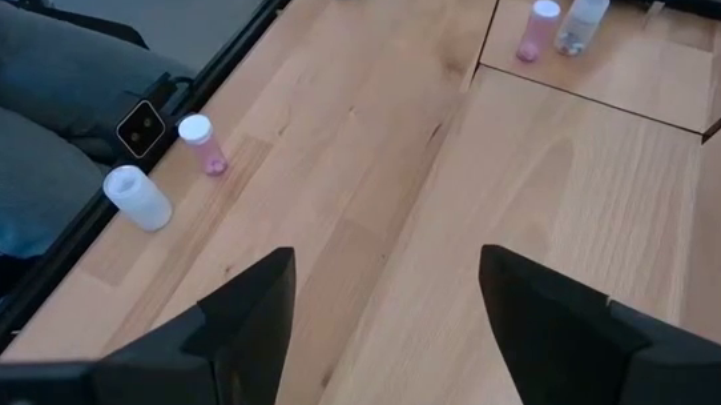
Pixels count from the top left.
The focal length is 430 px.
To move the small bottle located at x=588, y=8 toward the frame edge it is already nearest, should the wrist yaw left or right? Left.
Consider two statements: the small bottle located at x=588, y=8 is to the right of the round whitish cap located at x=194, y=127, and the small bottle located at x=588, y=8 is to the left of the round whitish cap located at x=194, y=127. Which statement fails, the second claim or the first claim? The second claim.
